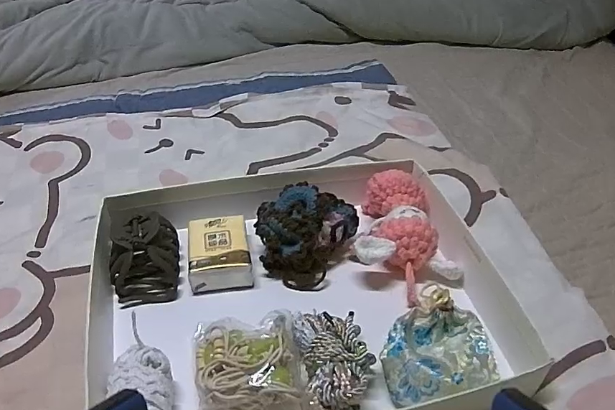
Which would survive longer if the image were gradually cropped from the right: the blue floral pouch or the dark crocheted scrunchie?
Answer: the dark crocheted scrunchie
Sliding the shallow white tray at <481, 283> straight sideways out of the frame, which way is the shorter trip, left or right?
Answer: right
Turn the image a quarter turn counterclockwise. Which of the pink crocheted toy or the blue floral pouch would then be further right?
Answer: the blue floral pouch
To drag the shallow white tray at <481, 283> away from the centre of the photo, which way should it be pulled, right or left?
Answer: right
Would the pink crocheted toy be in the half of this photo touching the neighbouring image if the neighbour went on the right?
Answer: yes
